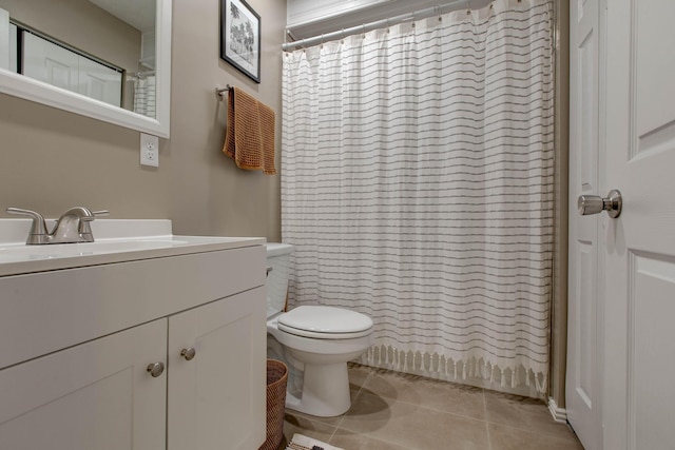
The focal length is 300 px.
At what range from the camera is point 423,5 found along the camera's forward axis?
5.99ft

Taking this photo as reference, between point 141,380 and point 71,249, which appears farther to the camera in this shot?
point 71,249

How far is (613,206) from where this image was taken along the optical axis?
59 cm

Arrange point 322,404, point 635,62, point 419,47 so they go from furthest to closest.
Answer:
point 419,47 > point 322,404 > point 635,62

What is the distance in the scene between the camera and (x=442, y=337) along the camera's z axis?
64.5 inches

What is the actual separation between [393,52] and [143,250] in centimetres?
169

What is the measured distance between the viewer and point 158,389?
64 cm

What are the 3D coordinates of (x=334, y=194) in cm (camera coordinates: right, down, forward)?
(-2, -19, 188)

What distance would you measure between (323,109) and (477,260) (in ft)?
4.21

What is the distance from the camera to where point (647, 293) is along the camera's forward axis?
0.49 m

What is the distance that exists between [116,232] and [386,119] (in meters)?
1.43

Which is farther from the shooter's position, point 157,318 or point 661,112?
point 157,318

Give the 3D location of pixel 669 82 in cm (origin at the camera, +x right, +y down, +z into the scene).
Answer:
(49, -21, 44)

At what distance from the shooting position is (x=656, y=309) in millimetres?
465

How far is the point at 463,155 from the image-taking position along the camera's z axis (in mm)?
1588

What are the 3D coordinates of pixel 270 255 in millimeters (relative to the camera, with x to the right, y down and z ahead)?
(-343, 156, 1538)

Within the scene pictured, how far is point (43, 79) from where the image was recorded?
0.86m

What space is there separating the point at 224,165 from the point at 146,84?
1.58ft

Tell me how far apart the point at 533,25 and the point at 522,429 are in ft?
6.23

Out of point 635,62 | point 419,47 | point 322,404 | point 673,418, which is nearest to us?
point 673,418

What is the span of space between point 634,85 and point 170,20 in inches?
58.6

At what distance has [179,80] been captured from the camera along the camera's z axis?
4.17ft

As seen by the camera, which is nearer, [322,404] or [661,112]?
[661,112]
